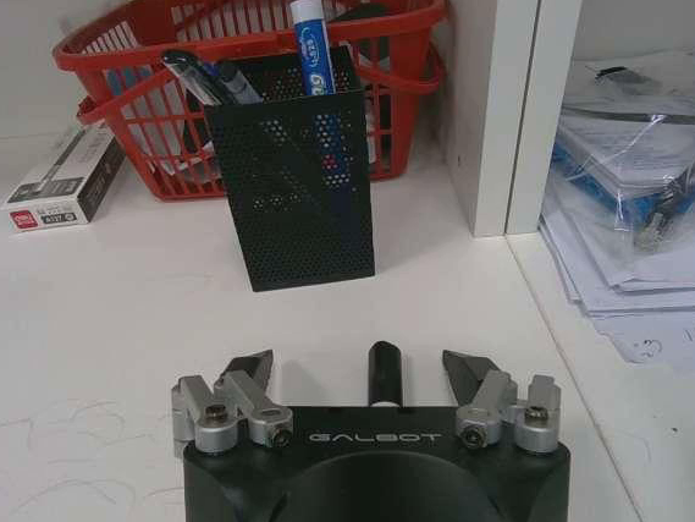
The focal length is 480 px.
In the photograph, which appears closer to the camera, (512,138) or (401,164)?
(512,138)

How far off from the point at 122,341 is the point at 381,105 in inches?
8.30

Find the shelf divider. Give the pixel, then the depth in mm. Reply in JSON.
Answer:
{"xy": [507, 94], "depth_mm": 239}

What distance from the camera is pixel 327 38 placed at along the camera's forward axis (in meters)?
0.245

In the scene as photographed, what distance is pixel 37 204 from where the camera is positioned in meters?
0.335

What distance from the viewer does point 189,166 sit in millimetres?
335

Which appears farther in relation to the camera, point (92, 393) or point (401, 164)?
point (401, 164)

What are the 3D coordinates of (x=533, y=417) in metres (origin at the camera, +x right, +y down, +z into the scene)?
(0.049, 0.041, 0.127)

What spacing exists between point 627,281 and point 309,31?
0.202m

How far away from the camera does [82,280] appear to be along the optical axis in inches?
11.73

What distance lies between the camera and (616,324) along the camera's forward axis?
23.4 centimetres

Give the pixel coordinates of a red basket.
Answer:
(254,32)

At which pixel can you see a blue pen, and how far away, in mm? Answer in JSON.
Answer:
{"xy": [314, 45], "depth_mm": 242}

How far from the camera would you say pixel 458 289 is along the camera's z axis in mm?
265

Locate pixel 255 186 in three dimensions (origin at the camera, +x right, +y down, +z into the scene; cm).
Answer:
(-4.5, -3.6, 23.2)

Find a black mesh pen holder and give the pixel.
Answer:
(298, 177)

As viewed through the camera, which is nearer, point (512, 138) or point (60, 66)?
point (512, 138)

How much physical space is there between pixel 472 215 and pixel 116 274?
8.90 inches

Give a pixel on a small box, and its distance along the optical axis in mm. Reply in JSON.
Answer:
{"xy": [65, 177], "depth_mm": 359}

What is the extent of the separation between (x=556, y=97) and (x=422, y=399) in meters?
0.163

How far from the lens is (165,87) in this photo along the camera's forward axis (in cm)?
28.4

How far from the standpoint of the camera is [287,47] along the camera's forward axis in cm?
26.6
